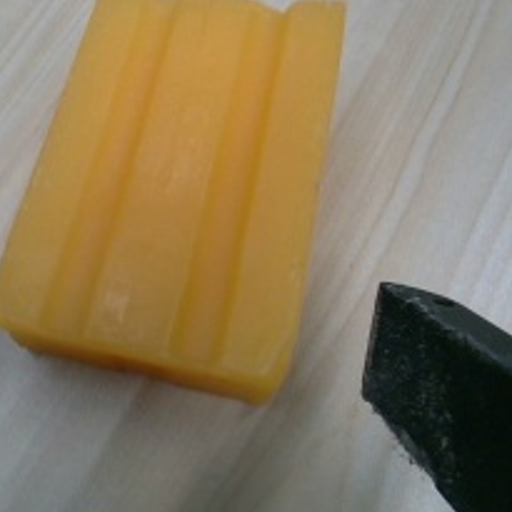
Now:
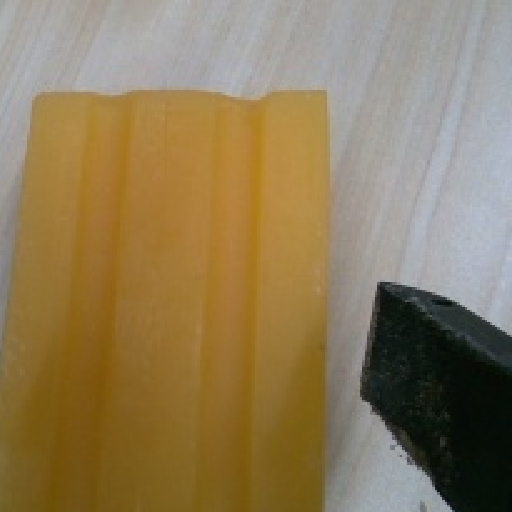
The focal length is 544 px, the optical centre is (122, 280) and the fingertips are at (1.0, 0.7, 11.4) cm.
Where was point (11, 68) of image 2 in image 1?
[81, 1]
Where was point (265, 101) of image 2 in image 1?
[292, 10]
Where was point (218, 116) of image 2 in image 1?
[249, 24]
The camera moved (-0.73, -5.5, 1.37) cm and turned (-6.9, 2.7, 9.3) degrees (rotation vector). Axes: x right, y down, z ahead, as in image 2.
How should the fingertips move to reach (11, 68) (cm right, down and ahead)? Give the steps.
Match in image 1: (81, 1)
Lens distortion: small
Corrected for the turn = (81, 1) rotated by (6.9, -2.7, -9.3) degrees = (-3, -76)
Shift in y = -76 - 68 = -144 px
Pixels from centre = -76 - 280 = -356 px
Depth = (focal length · move down - pixels from centre · move ahead) / shift = (544 · (-5.5) - (-356) · 1.37) / (-144) = (-2992 - (-487.72)) / (-144) = -2504.28 / (-144) = 17.4 cm
Right of the camera = (x - centre x) · depth / focal length = (11 - 122) · 17.4 / 544 = -3.6 cm
Down from the camera = (y - centre y) · depth / focal length = (68 - 280) · 17.4 / 544 = -6.8 cm
Offset = (right, down, depth) - fingertips = (-3.6, -6.8, 17.4) - (1.0, 0.7, 11.4) = (-4.6, -7.5, 6.0) cm
Would the fingertips close on that exact spot? no
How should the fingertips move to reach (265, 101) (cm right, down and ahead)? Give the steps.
Match in image 1: (292, 10)
Lens distortion: small
Corrected for the turn = (292, 10) rotated by (6.9, -2.7, -9.3) degrees = (222, -97)
Shift in y = -97 - 101 = -198 px
Pixels from centre = -97 - 280 = -377 px
Depth = (focal length · move down - pixels from centre · move ahead) / shift = (544 · (-5.5) - (-377) · 1.37) / (-198) = (-2992 - (-516.49)) / (-198) = -2475.51 / (-198) = 12.5 cm
Right of the camera = (x - centre x) · depth / focal length = (265 - 122) · 12.5 / 544 = 3.3 cm
Down from the camera = (y - centre y) · depth / focal length = (101 - 280) · 12.5 / 544 = -4.1 cm
Offset = (right, down, depth) - fingertips = (3.3, -4.1, 12.5) - (1.0, 0.7, 11.4) = (2.3, -4.8, 1.1) cm
Would the fingertips close on that exact spot? no
